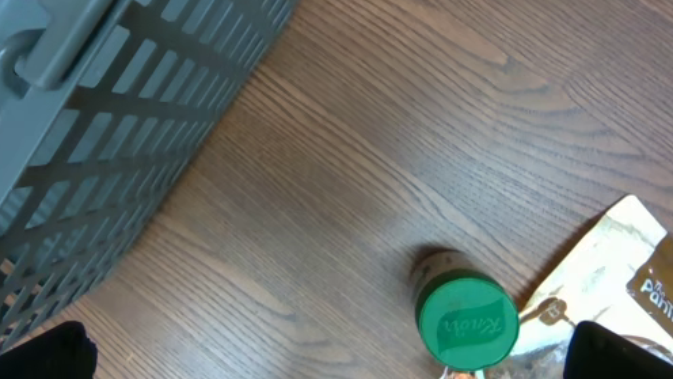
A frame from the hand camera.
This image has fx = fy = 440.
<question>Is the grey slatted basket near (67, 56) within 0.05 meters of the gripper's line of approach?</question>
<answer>no</answer>
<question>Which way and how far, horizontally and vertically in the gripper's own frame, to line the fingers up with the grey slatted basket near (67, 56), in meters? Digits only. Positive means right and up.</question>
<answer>[-0.074, 0.050]</answer>
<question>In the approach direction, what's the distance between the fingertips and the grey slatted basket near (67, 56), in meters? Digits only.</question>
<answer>0.070</answer>
